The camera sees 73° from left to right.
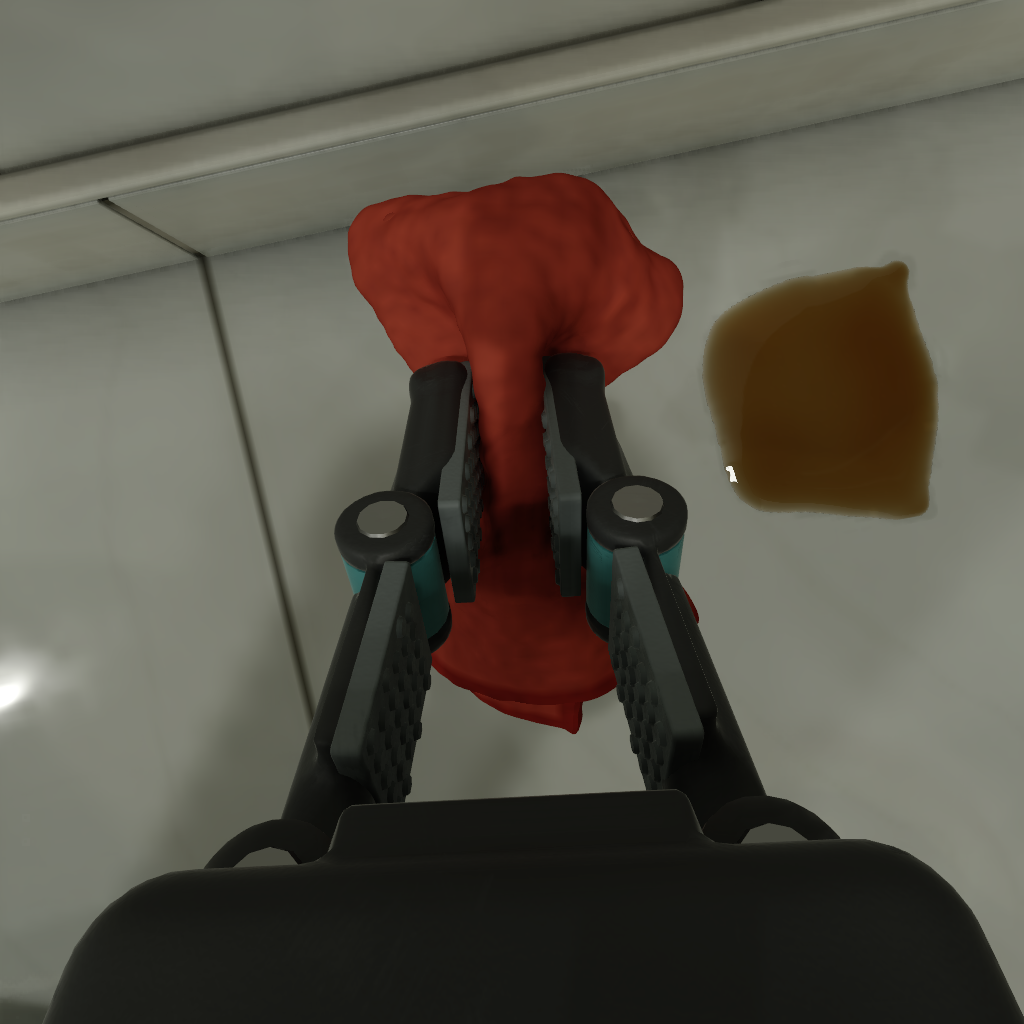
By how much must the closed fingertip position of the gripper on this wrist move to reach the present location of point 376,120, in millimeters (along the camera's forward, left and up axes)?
(73, 41, 107)

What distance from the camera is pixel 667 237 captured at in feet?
0.933

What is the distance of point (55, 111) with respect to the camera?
19.0cm

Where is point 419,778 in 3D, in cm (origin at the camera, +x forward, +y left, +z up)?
(31.1, 4.2, -12.0)

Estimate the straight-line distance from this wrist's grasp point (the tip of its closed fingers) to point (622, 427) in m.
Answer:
0.166

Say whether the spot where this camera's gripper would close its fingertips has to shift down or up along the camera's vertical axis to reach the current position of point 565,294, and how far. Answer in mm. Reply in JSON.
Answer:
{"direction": "up", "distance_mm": 27}

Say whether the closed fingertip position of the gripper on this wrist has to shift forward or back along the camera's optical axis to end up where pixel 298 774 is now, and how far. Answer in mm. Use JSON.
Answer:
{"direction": "back", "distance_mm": 53}

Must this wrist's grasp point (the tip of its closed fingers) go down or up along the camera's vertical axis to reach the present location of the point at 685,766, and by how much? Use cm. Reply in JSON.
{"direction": "down", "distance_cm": 4.2}

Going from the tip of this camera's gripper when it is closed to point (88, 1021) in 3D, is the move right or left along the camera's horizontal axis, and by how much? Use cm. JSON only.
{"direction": "left", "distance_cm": 2.9}

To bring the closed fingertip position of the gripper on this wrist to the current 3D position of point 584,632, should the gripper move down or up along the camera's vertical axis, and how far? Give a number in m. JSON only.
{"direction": "down", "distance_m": 0.036}

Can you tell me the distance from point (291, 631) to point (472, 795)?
11.0 centimetres

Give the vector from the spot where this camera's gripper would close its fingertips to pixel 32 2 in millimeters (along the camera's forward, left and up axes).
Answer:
(14, 104, 98)

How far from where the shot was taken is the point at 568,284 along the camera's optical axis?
0.125m

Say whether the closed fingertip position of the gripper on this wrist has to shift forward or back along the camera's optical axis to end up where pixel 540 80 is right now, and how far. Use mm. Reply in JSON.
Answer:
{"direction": "forward", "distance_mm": 71}

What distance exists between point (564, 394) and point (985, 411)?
0.250m

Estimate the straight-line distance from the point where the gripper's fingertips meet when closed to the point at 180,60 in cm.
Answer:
14.3

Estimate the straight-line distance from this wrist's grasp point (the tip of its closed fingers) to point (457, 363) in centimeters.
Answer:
2.0

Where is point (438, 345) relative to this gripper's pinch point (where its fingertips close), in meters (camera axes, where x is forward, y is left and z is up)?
(0.010, 0.015, 0.023)

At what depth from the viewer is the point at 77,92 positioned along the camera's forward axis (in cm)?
18.4
